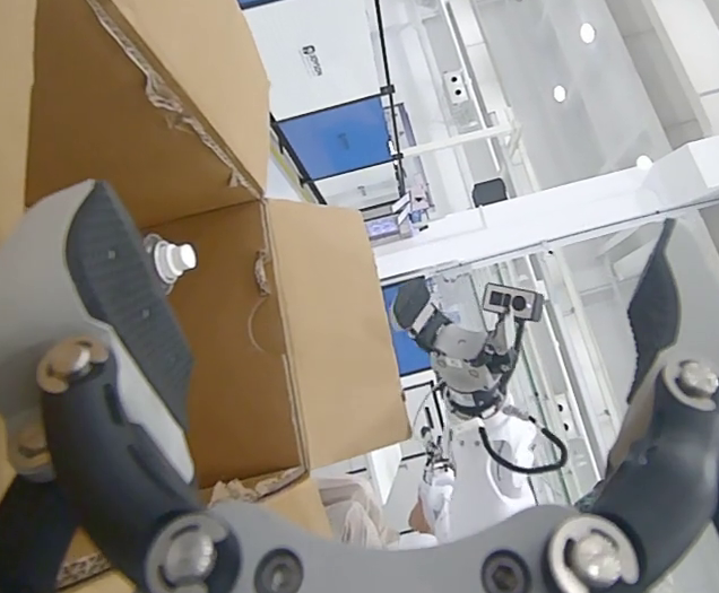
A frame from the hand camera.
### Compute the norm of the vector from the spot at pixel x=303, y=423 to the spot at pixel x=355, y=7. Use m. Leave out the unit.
3.13

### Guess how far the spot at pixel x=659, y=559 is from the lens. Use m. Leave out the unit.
0.07

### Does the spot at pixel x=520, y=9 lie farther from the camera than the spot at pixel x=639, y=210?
yes

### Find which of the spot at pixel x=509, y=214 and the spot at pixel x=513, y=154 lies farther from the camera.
spot at pixel x=513, y=154

